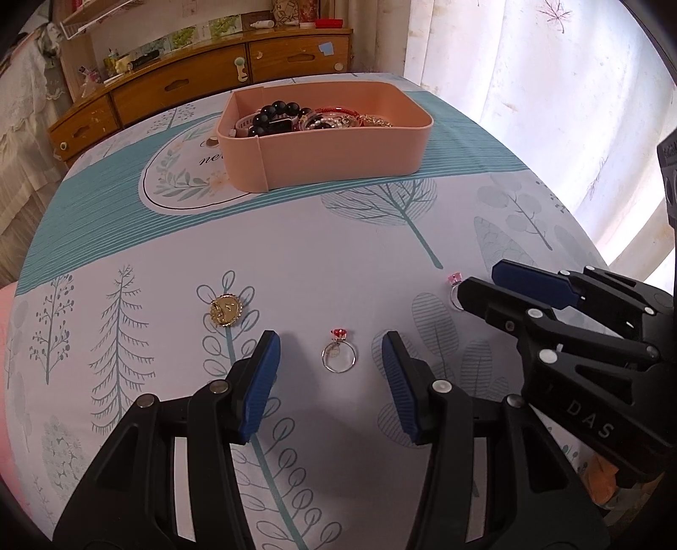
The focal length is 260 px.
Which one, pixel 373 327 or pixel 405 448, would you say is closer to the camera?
pixel 405 448

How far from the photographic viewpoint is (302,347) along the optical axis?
12.6cm

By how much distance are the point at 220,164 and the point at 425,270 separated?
0.199m

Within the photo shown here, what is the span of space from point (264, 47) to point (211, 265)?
0.805 metres

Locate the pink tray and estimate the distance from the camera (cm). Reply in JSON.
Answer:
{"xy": [339, 157], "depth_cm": 17.8}

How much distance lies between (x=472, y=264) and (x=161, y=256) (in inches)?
8.45

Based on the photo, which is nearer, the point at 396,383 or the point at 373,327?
the point at 396,383

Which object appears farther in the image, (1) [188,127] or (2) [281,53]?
(2) [281,53]

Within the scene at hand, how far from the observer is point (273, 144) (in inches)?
6.23

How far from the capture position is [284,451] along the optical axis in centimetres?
9.7

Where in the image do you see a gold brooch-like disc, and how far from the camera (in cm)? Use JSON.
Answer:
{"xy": [227, 311], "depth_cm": 13.1}

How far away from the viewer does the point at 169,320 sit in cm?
13.1

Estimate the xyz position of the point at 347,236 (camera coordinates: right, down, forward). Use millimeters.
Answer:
(10, -19, 166)

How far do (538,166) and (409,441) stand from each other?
42.5cm

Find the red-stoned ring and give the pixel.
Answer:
[339, 360]

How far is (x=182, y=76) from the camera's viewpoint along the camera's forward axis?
55.3 cm

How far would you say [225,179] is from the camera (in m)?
0.202

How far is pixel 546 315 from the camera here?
0.080 meters

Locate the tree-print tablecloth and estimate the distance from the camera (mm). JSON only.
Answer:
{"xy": [339, 254], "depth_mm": 158}

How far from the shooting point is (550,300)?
105mm

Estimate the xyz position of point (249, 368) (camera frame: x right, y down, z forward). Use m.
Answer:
(-0.030, 0.038, 0.087)
